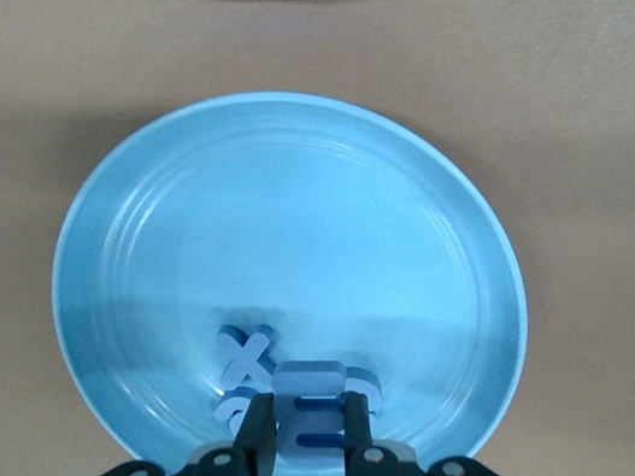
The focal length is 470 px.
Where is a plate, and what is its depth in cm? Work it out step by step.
Location: (293, 212)
Edge pixels: (53, 286), (519, 275)
Size in the image = sqrt((519 - 53)^2 + (286 - 275)^2) = 466 px
Real size ≈ 19.5 cm
Distance = focal length * real size / size in the image = 470 * 19.5 / 466 = 19.7 cm
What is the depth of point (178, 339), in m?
0.23
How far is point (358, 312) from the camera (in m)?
0.22
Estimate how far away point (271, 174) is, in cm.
20.0
